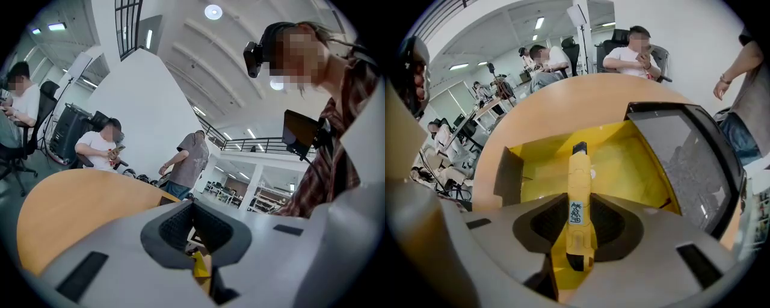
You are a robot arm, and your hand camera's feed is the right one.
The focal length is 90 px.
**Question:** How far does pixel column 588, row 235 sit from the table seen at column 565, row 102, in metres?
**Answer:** Straight line: 0.380 m.

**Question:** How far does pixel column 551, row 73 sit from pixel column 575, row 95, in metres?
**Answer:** Straight line: 0.982 m.

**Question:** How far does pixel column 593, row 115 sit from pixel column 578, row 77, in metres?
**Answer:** Straight line: 0.407 m.

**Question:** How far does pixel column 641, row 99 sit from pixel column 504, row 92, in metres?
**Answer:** Straight line: 2.170 m.

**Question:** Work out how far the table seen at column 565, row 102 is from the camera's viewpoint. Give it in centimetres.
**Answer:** The depth is 32.2 cm.

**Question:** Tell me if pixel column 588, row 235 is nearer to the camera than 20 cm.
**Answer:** Yes.

